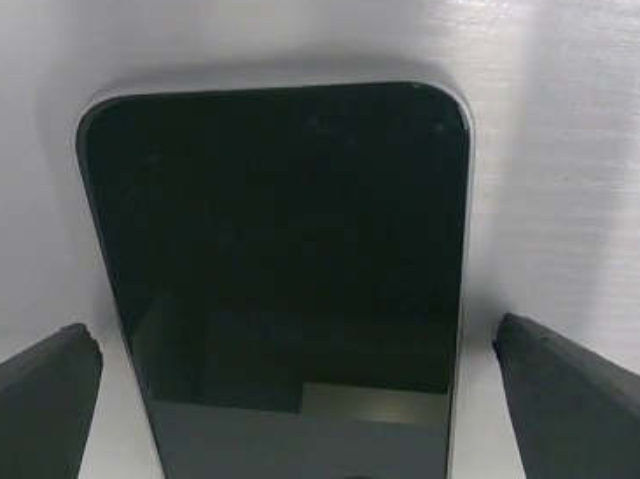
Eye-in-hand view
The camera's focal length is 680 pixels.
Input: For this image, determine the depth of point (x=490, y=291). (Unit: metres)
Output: 0.144 metres.
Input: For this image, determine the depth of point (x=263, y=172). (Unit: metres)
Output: 0.123 metres.
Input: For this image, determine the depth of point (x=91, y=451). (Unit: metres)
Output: 0.172 metres.
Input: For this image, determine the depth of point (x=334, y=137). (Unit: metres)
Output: 0.120 metres.
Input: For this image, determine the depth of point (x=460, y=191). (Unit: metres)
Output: 0.125 metres.
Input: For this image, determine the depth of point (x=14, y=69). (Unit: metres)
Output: 0.120 metres.
